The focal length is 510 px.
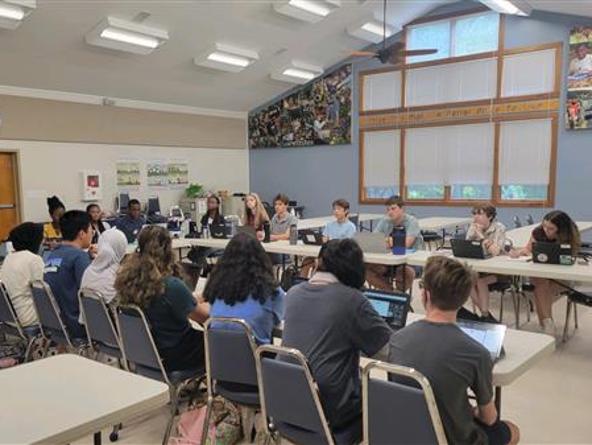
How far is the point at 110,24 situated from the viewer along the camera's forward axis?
7276 millimetres

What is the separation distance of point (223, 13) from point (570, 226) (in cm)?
589

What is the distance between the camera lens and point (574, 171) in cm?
936

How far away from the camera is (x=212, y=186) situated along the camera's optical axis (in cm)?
1243

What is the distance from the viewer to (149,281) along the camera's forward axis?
8.78ft

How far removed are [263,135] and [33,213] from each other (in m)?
5.98

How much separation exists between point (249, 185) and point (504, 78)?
644cm

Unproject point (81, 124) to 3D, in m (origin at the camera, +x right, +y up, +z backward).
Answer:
(-4.14, 1.88, -9.60)

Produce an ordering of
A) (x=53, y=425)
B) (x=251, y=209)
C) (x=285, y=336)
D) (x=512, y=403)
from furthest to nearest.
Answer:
(x=251, y=209) > (x=512, y=403) > (x=285, y=336) > (x=53, y=425)

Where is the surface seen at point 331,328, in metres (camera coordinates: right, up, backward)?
(0.14, -0.42, -2.08)

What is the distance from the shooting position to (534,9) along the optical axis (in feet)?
31.0

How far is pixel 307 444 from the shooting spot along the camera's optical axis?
6.85 feet

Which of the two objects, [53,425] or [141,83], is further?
[141,83]

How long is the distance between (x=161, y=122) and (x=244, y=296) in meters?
9.31

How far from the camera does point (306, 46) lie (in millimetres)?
10249

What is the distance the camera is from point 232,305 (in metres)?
2.61

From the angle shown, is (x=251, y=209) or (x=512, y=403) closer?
(x=512, y=403)

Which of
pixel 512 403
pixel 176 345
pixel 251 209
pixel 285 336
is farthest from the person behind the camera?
pixel 251 209

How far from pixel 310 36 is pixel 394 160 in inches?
127

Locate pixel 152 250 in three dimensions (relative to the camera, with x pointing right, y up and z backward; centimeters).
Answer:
(-79, -15, -278)

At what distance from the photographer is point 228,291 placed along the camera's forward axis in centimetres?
260

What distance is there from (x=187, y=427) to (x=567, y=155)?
8824 mm
